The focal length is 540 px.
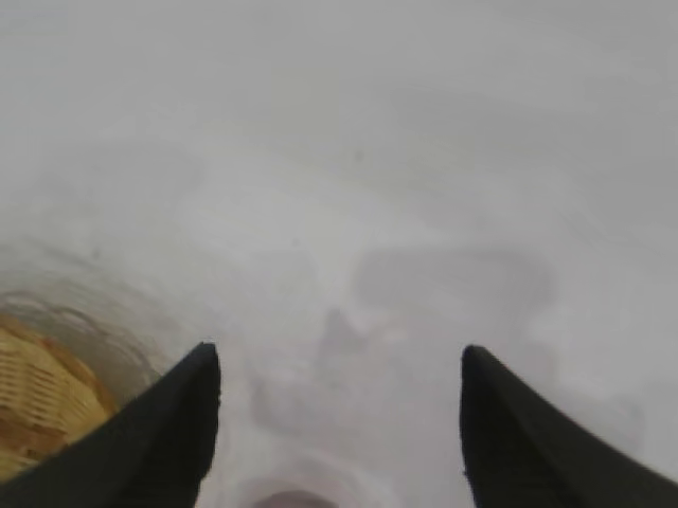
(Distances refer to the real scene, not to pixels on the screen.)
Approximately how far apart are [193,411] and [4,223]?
0.753ft

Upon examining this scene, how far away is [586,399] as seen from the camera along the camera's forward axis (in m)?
0.211

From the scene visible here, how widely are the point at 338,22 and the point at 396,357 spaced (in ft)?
0.518

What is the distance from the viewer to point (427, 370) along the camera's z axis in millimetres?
225

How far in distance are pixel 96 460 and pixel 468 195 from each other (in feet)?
0.615

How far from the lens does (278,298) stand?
24.2 centimetres

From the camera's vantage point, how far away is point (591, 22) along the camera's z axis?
23.5 cm

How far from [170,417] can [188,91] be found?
21.2 cm

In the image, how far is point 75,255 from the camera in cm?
26.6

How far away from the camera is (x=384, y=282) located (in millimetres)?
234

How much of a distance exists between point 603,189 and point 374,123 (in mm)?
100

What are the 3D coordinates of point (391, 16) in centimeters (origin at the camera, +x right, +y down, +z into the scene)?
(2.3, -10.5, 25.5)

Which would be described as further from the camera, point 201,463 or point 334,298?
point 334,298

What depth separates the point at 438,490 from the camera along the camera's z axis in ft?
0.712

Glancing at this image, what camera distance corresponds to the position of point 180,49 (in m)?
0.274

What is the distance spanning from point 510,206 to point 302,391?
11.8cm

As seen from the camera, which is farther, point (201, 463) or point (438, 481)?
point (438, 481)

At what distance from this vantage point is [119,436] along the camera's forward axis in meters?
0.083

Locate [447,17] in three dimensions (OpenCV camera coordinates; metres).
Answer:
(0.048, -0.102, 0.249)

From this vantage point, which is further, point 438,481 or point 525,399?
point 438,481

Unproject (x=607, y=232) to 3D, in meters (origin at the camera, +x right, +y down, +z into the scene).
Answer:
(0.106, -0.004, 0.220)
